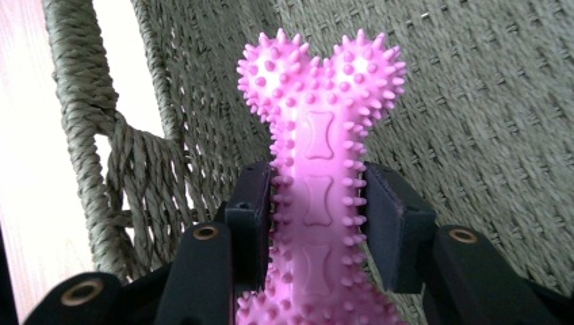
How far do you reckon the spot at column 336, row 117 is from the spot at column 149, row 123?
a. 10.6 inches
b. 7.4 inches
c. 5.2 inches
b. 7.4 inches
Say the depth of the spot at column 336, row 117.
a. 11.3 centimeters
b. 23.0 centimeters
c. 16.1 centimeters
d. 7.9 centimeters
d. 7.9 centimeters
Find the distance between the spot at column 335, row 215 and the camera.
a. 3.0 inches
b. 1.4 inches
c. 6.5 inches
a. 3.0 inches
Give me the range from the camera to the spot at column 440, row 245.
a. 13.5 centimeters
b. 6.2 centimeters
b. 6.2 centimeters
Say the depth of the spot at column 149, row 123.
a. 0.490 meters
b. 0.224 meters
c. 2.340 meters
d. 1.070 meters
b. 0.224 meters
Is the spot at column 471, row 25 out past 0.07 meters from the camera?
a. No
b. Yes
b. Yes
